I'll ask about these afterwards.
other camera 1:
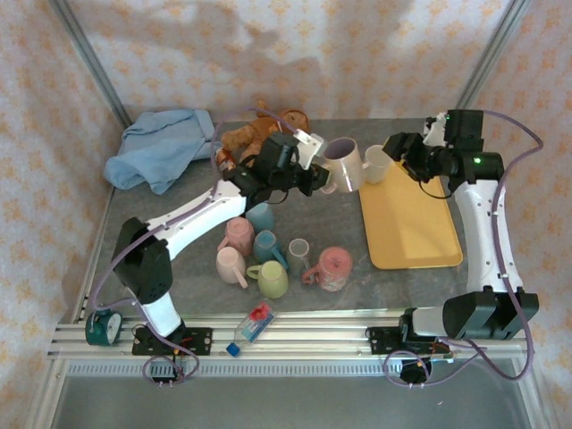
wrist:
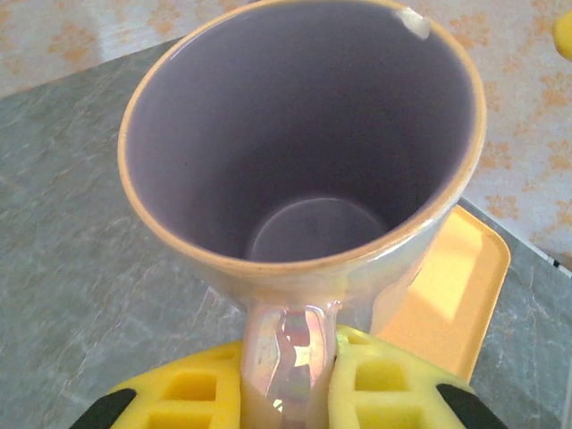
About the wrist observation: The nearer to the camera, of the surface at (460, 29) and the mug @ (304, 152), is the mug @ (304, 152).
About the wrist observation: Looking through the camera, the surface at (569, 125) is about 46.3 cm away.
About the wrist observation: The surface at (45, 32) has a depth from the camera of 40.7 cm.
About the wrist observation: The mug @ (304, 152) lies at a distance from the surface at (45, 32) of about 42.9 cm.
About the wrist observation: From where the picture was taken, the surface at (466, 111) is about 7.6 cm away.
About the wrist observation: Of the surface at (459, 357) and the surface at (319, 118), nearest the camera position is the surface at (319, 118).
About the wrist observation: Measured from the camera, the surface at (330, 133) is 13.8 cm away.
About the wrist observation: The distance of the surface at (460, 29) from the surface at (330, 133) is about 47.0 cm.
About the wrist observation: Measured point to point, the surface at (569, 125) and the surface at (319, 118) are 50.1 cm apart.
